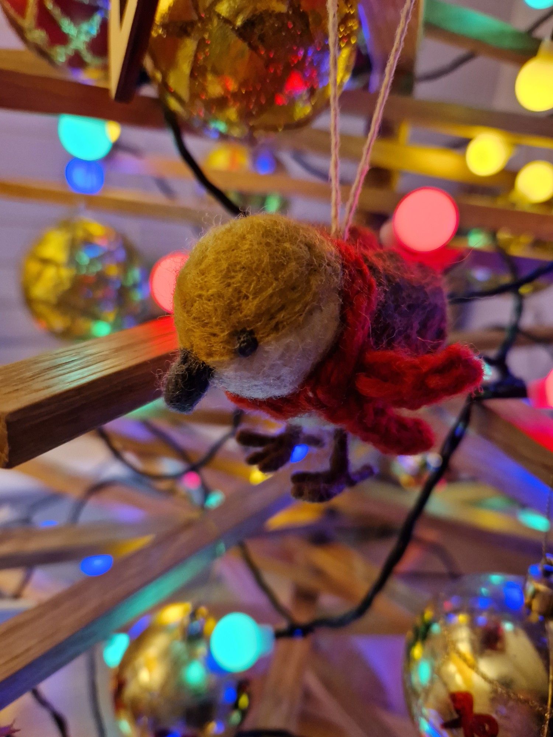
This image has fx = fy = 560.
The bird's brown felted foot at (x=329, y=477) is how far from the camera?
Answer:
About 16.7 centimetres from the camera.
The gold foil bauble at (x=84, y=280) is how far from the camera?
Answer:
About 39.8 centimetres from the camera.
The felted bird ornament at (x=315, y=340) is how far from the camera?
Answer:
About 13.2 centimetres from the camera.
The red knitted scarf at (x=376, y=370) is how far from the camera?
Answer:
About 13.7 centimetres from the camera.
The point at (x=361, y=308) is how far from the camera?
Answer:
About 13.6 centimetres from the camera.
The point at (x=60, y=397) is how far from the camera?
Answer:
About 13.8 centimetres from the camera.
